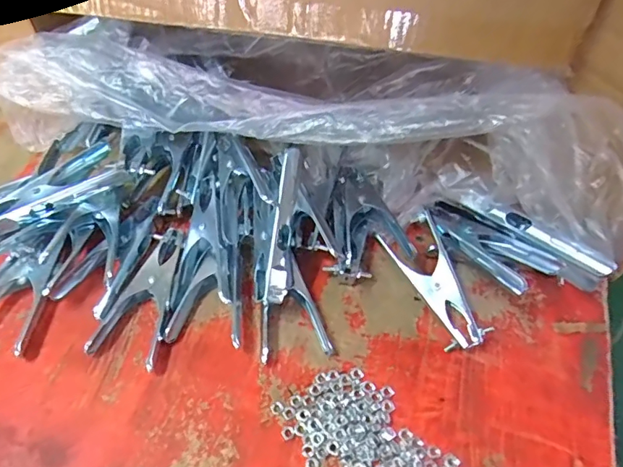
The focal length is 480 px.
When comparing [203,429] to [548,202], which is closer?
[203,429]

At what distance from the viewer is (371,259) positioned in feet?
1.554

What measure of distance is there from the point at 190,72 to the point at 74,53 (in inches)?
4.26

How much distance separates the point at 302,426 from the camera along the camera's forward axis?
14.80 inches

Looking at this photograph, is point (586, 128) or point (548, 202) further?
point (548, 202)

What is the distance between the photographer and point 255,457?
363mm

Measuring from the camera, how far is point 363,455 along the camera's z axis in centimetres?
36.7

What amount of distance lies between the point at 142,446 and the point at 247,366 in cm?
10.2

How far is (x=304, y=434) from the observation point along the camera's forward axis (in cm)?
37.3

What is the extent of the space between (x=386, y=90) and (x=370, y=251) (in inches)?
6.06

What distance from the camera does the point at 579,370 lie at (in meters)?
0.428

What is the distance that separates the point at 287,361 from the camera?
1.343 feet

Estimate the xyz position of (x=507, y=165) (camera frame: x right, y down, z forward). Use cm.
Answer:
(16.8, -5.8, 42.6)

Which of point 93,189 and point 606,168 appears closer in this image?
point 606,168

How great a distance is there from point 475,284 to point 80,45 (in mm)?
436

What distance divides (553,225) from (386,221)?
5.53 inches

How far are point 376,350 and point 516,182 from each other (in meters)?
0.188

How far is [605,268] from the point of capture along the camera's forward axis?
0.415 meters

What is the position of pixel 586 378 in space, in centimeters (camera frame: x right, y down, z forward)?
(23.2, 12.3, 42.3)

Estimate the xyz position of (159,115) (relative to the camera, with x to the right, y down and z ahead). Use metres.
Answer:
(-0.143, -0.111, 0.438)

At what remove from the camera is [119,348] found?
0.403 m
